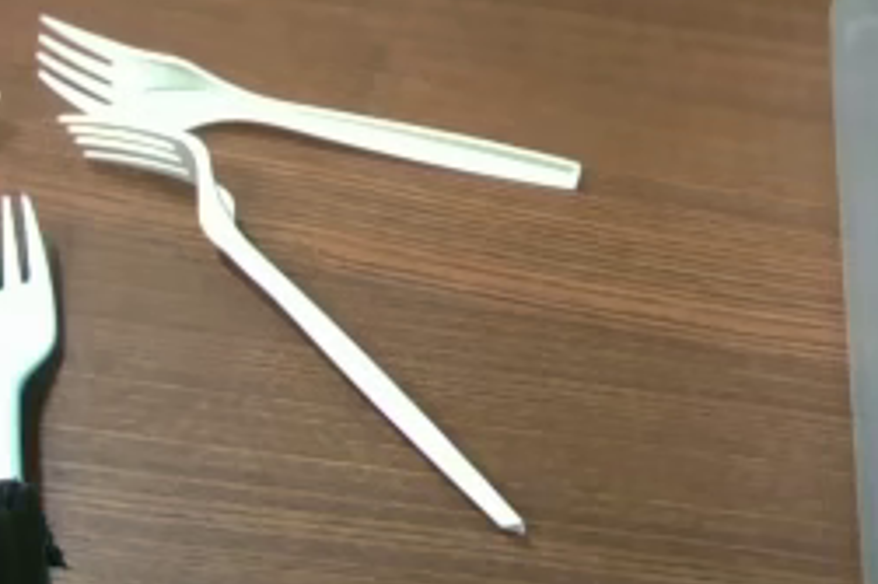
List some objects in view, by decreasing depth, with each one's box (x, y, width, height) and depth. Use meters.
- white plastic fork: [38, 14, 543, 175], 0.348 m
- white plastic fork: [63, 115, 462, 420], 0.325 m

